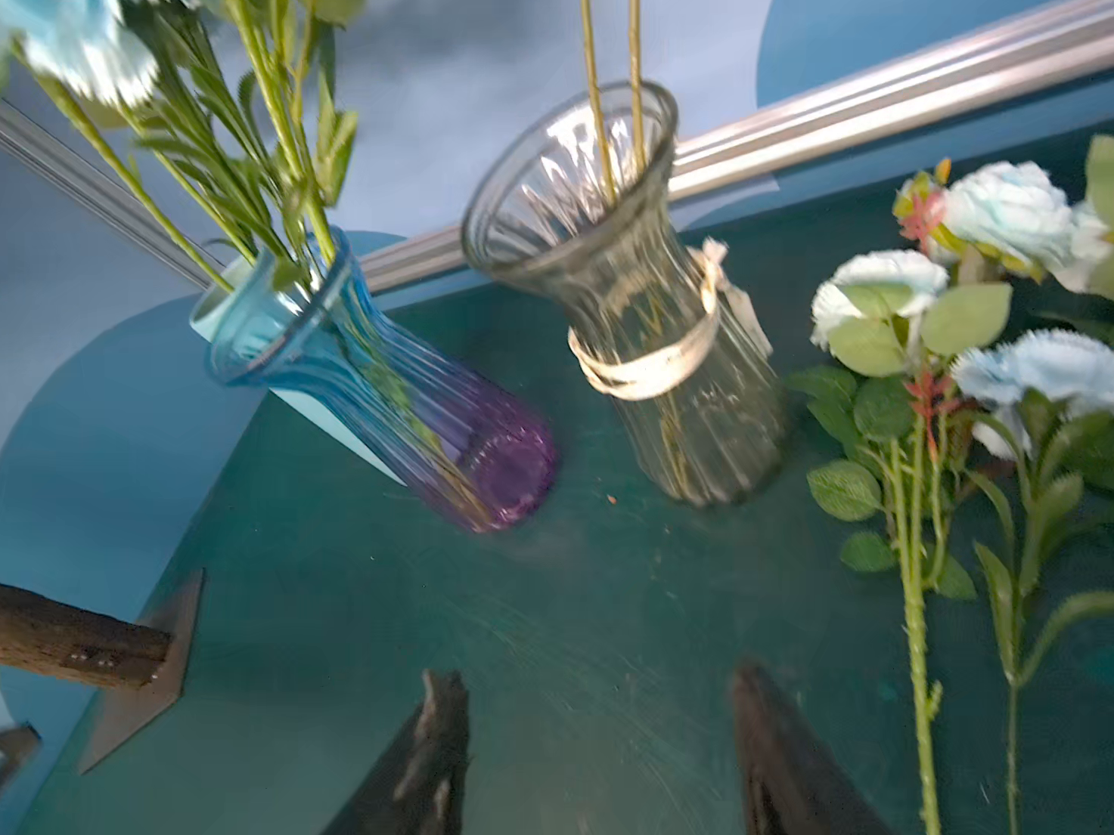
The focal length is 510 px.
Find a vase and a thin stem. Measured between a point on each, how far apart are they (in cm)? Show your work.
Vase: at (581, 243), depth ≈ 18.5 cm
Thin stem: at (596, 105), depth ≈ 21.4 cm
Gap across the image ≈ 6.4 cm
Depth gap = 21.4 - 18.5 = 2.9 cm
Straight-line distance = sqrt(gap across the image^2 + depth gap^2) = sqrt(6.4^2 + 2.9^2) = 7.0 cm
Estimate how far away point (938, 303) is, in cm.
26.7
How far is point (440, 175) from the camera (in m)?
0.51
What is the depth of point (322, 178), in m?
0.27
